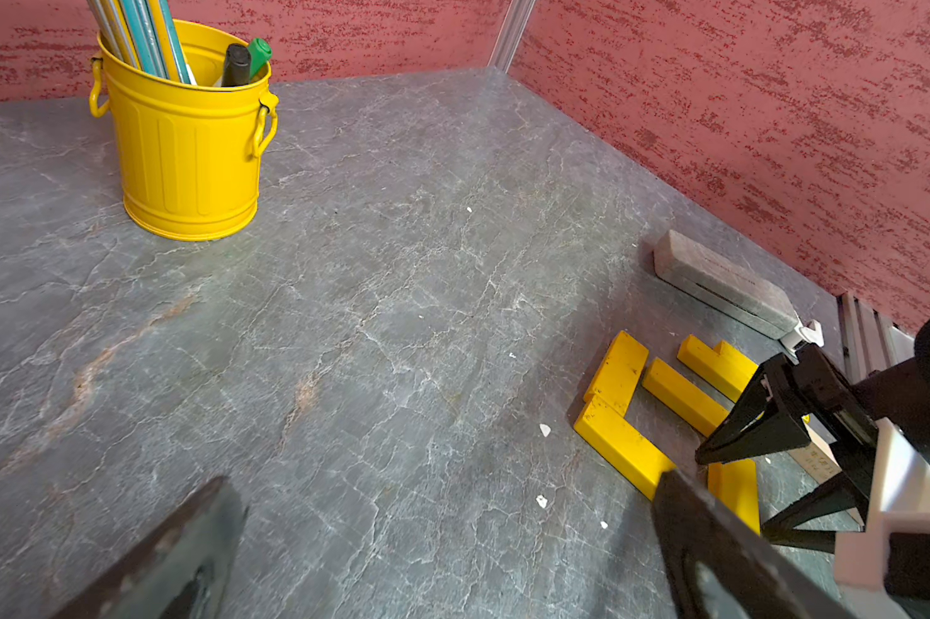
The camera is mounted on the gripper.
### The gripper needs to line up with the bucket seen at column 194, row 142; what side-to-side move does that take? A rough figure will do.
Looks like 16 cm to the left.

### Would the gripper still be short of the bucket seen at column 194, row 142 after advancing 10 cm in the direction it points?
yes

